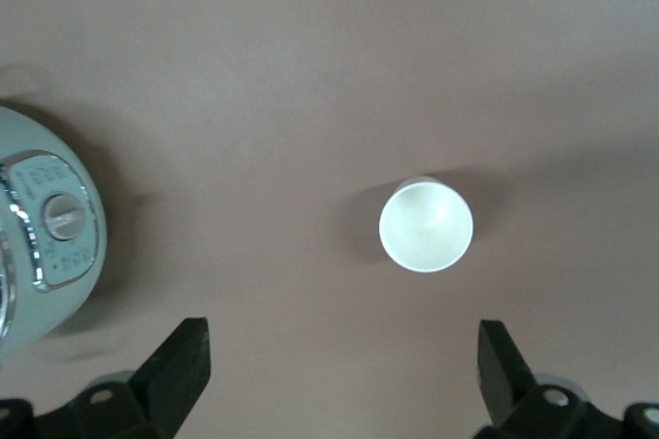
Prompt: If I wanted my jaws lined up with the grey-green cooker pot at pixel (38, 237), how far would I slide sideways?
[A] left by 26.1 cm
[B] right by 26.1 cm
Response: A

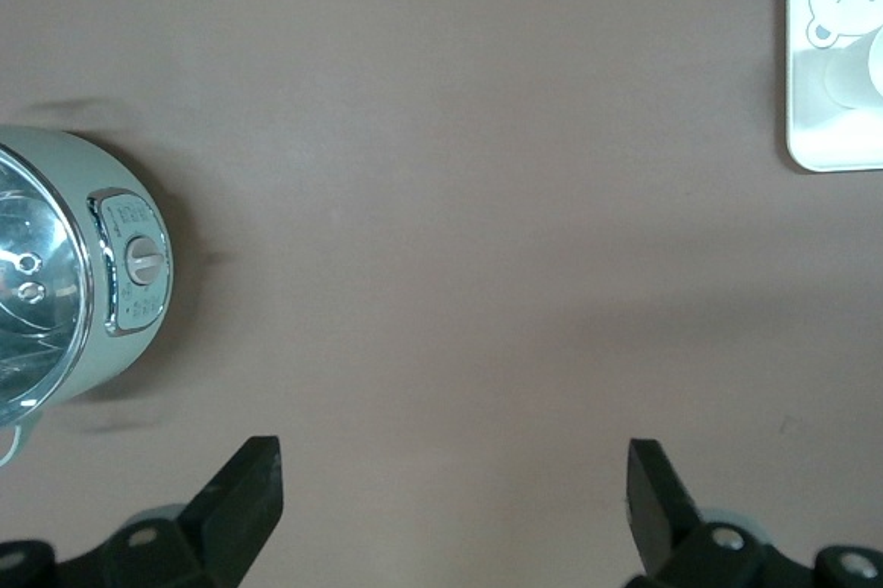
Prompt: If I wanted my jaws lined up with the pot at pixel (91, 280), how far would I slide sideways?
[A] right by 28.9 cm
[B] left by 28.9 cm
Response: B

